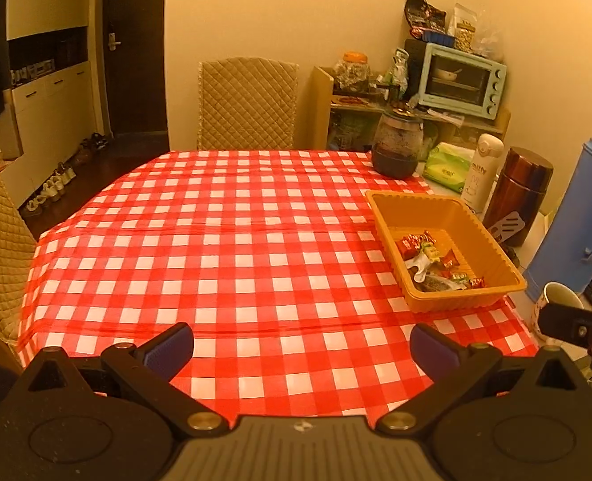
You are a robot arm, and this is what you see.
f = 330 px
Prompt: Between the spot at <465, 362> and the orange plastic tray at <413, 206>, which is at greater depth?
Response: The orange plastic tray at <413, 206>.

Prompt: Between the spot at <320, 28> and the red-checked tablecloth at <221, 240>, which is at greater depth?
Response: The spot at <320, 28>.

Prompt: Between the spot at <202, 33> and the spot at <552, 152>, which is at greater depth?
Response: The spot at <202, 33>.

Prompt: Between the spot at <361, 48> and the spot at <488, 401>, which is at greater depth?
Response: The spot at <361, 48>.

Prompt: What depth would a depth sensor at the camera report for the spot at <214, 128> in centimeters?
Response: 135.8 centimetres.

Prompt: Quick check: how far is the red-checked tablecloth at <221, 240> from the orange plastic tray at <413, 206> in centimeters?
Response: 36.4 centimetres.

